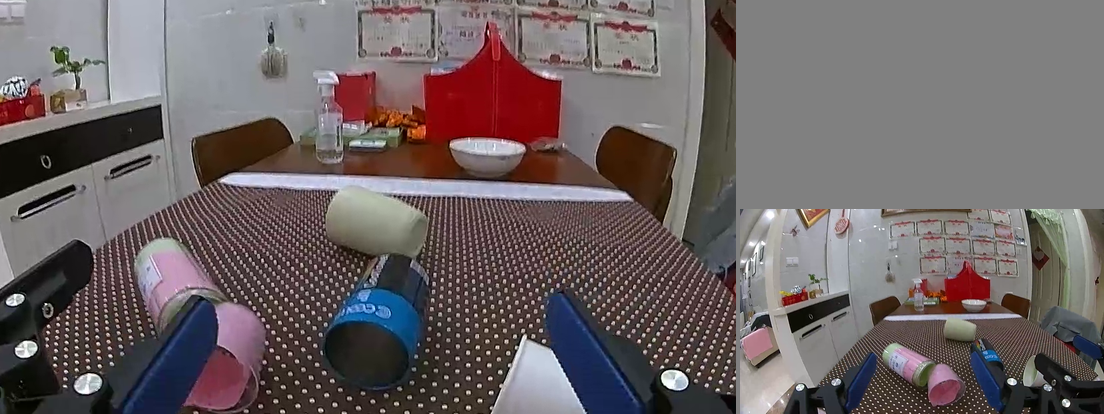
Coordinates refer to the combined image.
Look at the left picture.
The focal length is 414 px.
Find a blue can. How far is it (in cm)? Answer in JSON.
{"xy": [375, 328], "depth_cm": 27.1}
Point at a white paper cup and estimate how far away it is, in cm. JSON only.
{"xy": [539, 408], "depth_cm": 19.3}
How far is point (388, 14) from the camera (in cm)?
134.9
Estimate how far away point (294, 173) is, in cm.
89.2
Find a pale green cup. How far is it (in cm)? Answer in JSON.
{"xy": [375, 222], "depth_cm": 47.1}
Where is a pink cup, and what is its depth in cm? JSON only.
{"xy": [232, 362], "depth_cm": 25.9}
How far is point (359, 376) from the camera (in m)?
0.28
